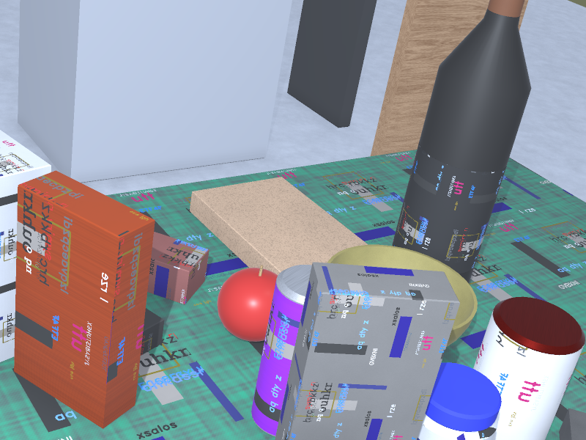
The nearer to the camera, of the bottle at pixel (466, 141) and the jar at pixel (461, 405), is the jar.
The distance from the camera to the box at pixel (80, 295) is 617 millimeters.
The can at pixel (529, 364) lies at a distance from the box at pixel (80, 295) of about 341 millimeters.
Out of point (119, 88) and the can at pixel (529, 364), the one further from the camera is point (119, 88).
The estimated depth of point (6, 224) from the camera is 643 millimeters.
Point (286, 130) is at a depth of 2924 millimeters.
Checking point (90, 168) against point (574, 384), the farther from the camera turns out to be point (90, 168).
